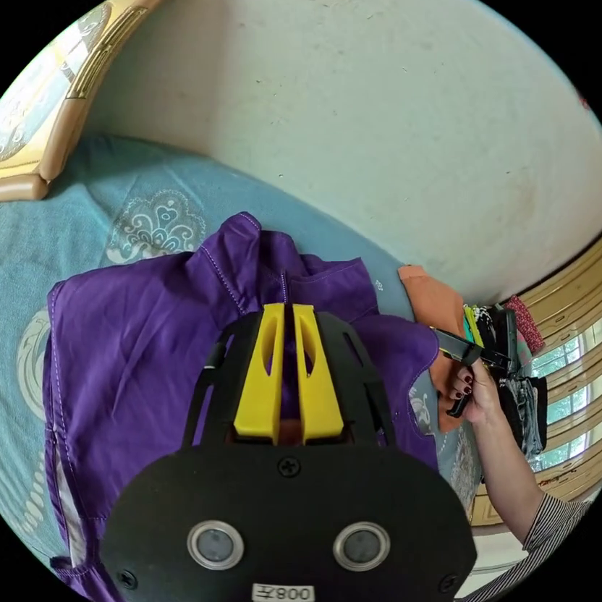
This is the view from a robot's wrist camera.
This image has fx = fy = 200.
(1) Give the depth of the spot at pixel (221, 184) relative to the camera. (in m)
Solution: About 0.296 m
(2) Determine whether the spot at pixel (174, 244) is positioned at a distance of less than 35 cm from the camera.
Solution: Yes
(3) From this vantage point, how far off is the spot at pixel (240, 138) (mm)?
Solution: About 297 mm
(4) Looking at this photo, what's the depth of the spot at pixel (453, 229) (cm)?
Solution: About 53.3 cm
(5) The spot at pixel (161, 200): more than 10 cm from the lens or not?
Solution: Yes
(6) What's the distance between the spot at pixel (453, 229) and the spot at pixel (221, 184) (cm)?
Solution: About 67.0 cm
